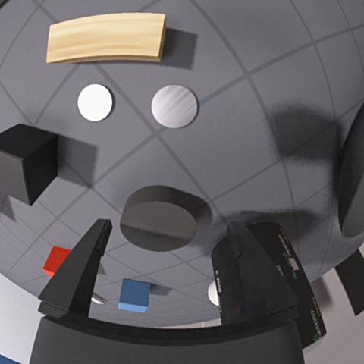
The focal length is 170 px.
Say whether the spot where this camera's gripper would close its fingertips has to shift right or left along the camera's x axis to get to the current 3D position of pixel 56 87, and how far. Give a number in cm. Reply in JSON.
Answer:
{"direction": "left", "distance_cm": 6.1}

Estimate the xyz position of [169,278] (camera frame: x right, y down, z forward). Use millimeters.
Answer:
(-13, 115, 179)

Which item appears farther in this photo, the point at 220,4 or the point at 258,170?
the point at 258,170

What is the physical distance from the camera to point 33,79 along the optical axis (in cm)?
5.7

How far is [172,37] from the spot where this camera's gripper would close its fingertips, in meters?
0.105

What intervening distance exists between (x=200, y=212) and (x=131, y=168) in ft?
0.186

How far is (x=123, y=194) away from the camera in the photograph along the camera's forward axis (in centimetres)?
10.7

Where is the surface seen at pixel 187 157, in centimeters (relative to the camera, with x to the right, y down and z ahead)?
(0.3, -1.4, 9.5)

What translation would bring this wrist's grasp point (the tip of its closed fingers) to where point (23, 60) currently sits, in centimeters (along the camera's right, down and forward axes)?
(-8.5, -10.1, -5.4)

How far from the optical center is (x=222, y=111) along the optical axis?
8.1 cm

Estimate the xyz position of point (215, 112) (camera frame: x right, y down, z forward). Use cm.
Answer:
(1.7, -3.6, 8.1)

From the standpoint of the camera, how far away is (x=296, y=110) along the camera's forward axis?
3.15 inches

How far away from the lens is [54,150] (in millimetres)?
81

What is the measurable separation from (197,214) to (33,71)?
14.5 cm

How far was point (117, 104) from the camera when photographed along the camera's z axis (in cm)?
7.5

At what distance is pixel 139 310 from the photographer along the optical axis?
16.7cm

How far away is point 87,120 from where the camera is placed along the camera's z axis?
0.078 meters

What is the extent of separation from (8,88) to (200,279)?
26.4 cm

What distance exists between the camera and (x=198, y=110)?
0.080 m

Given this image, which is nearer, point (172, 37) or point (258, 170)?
point (172, 37)

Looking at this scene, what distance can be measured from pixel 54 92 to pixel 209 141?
9.3 centimetres

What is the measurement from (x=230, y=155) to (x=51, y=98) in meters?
0.110
